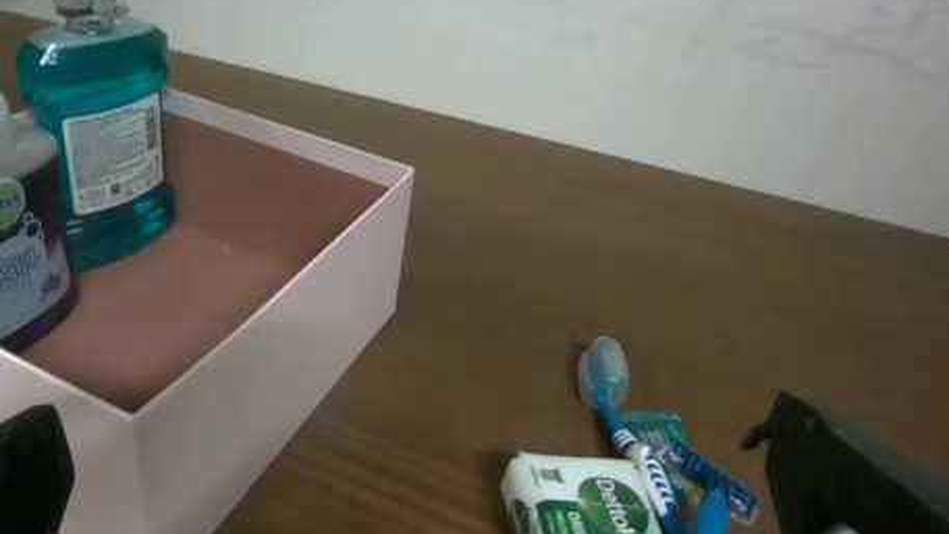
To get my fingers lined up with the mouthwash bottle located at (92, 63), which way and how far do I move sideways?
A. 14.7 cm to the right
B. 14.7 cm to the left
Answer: B.
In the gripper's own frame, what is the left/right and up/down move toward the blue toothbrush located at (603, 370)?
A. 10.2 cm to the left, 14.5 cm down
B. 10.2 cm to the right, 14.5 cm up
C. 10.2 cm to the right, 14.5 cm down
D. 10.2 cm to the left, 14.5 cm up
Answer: C.
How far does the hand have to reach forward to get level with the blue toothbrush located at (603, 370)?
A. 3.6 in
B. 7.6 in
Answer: B.
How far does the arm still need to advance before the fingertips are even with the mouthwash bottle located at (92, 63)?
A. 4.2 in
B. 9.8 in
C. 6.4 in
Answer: B.
